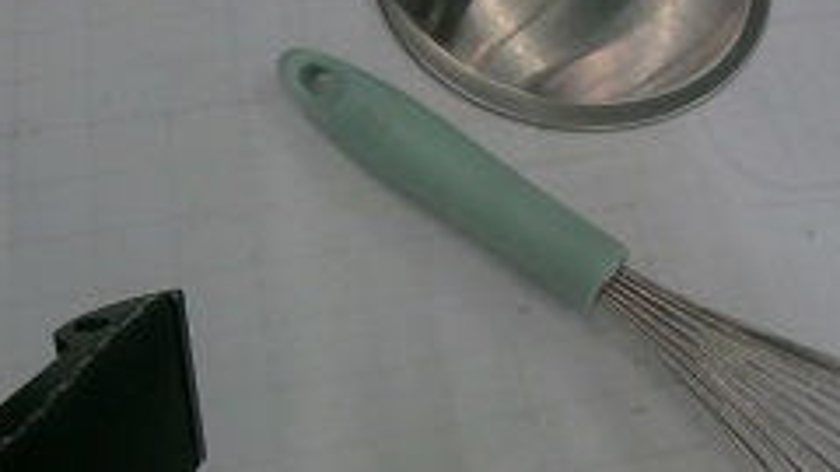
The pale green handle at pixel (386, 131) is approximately 2.3 cm in width.
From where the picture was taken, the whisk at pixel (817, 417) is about 22.4 cm away.
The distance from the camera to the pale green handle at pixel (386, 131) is 22.8 cm.
